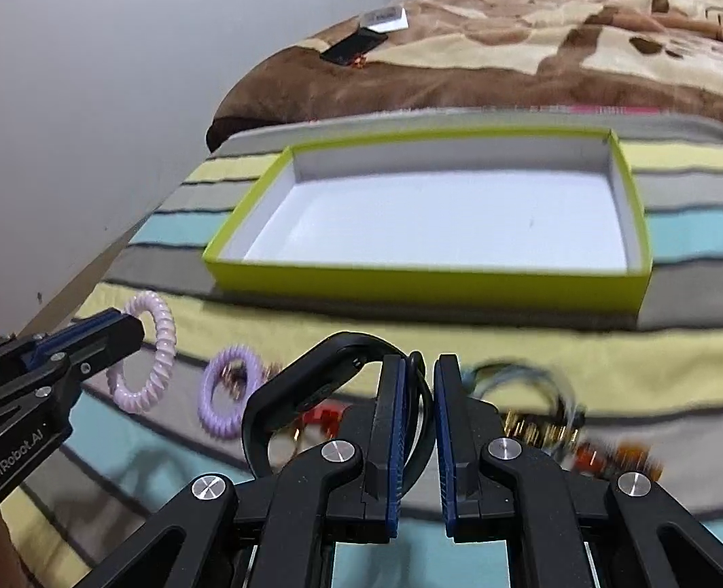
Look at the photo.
In this photo, does the point at (166, 370) lie less than 10 cm from the point the shot was taken from?
Answer: No
So how far away from us is the point at (247, 245) in this picture? Reply in plain English.
Answer: The depth is 32.1 cm.
Which of the point at (542, 96) and the point at (247, 52) is the camera farther from? Reply in plain English.
Answer: It would be the point at (247, 52).
